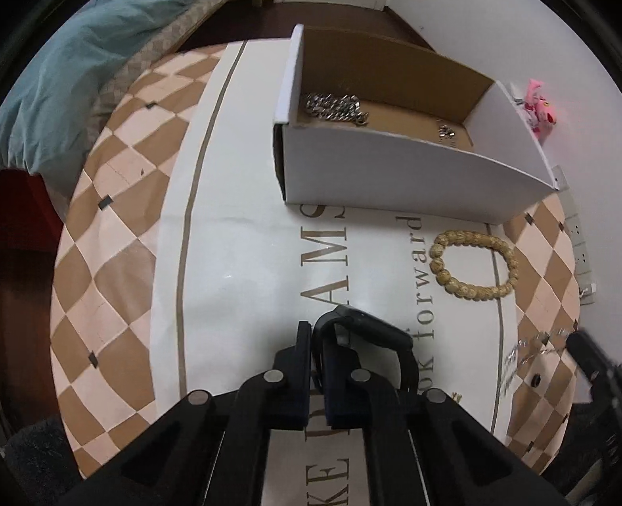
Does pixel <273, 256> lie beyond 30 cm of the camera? No
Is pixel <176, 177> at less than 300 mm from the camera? Yes
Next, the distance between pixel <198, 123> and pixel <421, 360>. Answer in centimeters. Approximately 24.7 cm
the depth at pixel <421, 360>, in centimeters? Approximately 13.2 cm
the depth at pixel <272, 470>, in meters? Approximately 0.105 m
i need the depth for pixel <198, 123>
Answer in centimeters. Approximately 17.2 cm
